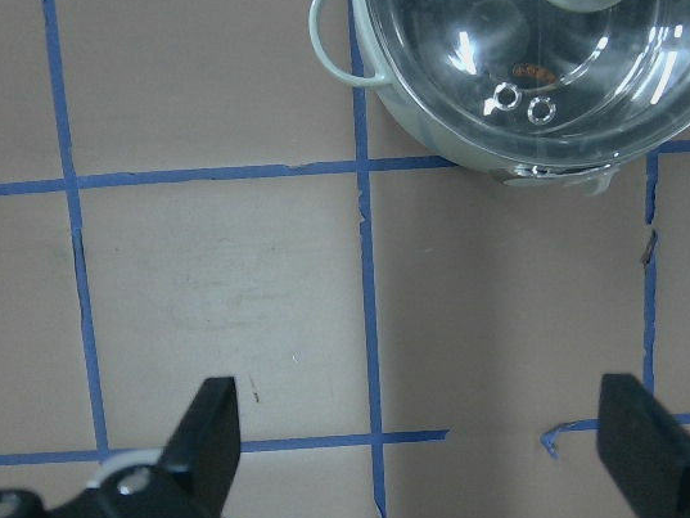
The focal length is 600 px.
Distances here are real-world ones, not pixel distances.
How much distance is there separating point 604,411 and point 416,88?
248 millimetres

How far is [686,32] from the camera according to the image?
370mm

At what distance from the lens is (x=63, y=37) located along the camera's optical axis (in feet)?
1.57

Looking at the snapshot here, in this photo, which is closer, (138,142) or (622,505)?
(138,142)

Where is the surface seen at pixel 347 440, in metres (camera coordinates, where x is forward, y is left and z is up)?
(0.525, -0.002, -0.157)

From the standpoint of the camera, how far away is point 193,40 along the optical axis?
18.74 inches

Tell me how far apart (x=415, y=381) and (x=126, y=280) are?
25.6 cm

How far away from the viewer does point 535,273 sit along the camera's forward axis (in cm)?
49.7

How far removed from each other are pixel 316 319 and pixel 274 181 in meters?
0.12

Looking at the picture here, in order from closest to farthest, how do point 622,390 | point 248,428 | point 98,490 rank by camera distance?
point 98,490 → point 622,390 → point 248,428

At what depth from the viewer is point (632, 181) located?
0.48m

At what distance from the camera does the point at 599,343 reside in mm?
505

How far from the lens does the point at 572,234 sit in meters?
0.49

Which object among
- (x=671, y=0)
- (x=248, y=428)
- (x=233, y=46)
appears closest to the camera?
(x=671, y=0)

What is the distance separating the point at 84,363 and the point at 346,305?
0.23m

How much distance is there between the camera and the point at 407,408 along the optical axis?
51.9 cm

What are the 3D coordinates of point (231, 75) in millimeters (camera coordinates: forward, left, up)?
(480, 90, 146)

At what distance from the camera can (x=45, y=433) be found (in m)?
0.53

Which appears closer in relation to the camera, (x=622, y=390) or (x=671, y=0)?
(x=622, y=390)

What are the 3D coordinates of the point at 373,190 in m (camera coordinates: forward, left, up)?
(0.491, -0.023, 0.056)

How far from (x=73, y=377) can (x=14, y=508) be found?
467 millimetres

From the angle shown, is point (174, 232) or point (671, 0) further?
point (174, 232)

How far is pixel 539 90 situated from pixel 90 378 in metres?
0.43
